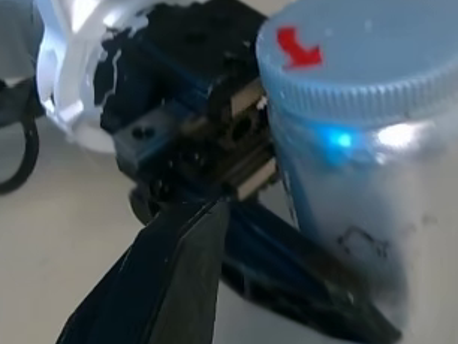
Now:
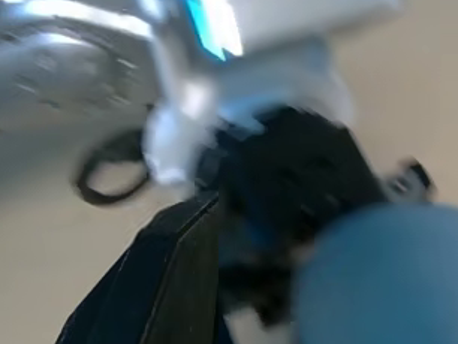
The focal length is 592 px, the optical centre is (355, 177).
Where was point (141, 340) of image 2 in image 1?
on the gripper
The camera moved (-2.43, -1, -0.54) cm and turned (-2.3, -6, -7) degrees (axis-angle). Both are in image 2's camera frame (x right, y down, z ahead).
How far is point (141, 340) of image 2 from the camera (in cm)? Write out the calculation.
Match in image 1: it moves with the camera, so can't triangulate
Estimated depth: about 7.6 cm
